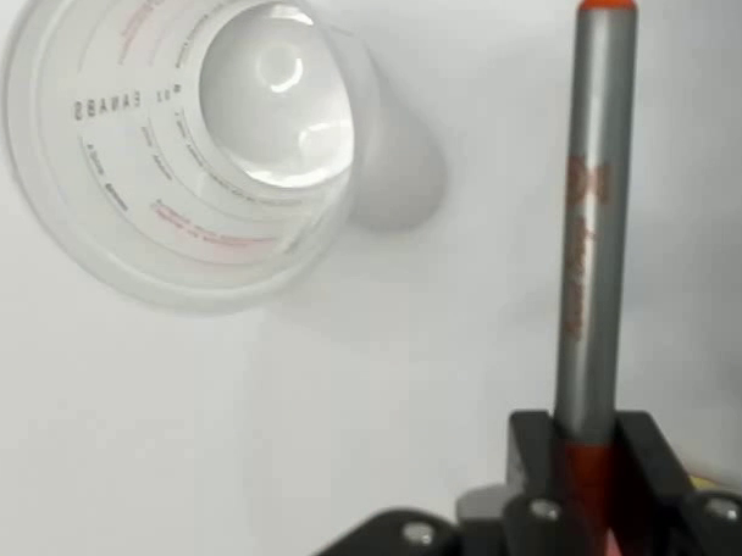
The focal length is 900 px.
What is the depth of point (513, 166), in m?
0.32
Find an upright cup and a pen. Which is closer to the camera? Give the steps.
Upright cup: pixel (171, 138), depth ~ 29.9 cm
Pen: pixel (597, 220), depth ~ 15.6 cm
Comparison: 15.6 < 29.9
Closer to the camera: pen
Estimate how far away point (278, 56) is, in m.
0.32
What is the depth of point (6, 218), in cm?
35.3
